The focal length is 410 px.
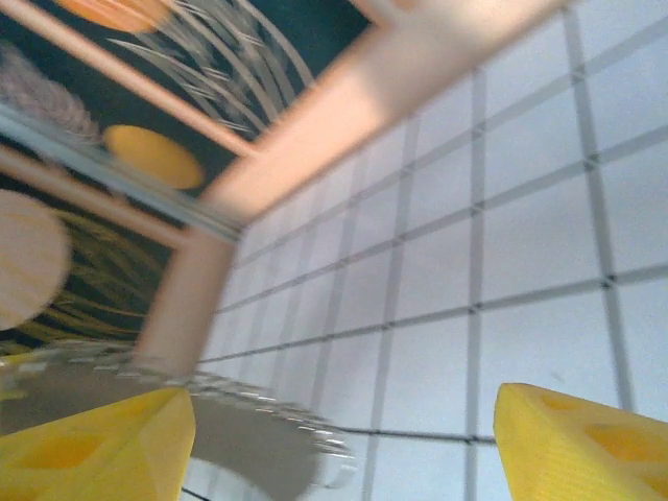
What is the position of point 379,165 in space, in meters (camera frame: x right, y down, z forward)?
(0.063, -0.122, 0.565)

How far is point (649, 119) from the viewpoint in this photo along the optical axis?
0.942 feet

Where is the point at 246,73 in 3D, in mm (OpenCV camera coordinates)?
(-122, -255, 576)

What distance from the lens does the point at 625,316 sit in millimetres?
246

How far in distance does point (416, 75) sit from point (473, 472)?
0.45 metres

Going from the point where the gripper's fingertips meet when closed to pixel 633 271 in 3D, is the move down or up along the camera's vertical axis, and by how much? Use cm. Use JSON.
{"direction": "up", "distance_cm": 2.4}

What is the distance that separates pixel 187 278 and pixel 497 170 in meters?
0.68

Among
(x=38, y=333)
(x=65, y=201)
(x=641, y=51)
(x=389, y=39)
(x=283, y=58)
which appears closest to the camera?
(x=641, y=51)

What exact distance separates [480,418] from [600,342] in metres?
0.10

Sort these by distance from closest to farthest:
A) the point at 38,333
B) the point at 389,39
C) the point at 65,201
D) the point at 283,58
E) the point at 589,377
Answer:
the point at 589,377, the point at 389,39, the point at 283,58, the point at 38,333, the point at 65,201

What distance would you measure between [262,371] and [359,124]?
38.5 centimetres

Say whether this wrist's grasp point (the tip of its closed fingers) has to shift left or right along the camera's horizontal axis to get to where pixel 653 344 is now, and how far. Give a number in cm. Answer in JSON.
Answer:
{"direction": "right", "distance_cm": 17.7}

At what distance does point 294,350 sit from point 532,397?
0.47m

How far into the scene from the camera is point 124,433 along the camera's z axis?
6.9 cm

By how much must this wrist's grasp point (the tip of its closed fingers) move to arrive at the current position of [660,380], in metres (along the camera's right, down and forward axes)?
(0.173, 0.033, 0.126)

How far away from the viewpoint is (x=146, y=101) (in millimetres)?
663

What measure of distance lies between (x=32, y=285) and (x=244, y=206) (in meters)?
0.40

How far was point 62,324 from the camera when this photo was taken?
2.347 feet

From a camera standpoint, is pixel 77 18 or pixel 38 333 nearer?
pixel 77 18

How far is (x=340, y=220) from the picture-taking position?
585 millimetres

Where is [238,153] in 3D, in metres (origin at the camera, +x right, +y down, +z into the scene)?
(-0.170, -0.180, 0.735)

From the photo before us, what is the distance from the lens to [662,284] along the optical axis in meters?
0.24

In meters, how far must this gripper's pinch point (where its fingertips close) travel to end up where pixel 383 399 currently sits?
0.30

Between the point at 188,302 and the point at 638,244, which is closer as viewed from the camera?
the point at 638,244

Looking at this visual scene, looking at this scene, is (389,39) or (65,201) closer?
(389,39)

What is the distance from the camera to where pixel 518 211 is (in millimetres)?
344

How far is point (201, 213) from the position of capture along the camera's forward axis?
90.7cm
